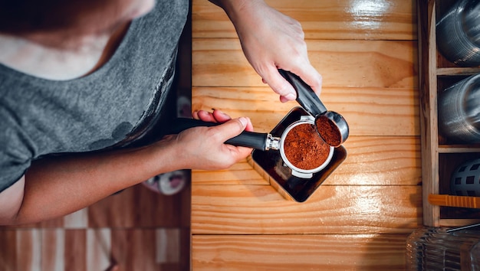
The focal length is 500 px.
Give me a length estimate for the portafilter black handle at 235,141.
0.123 m end to end.

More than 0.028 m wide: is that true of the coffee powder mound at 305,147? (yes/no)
yes

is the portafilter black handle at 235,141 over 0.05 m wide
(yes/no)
no

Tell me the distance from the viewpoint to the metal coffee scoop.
About 0.597 m from the camera.

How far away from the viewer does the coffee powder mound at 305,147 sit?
Roughly 0.629 m.

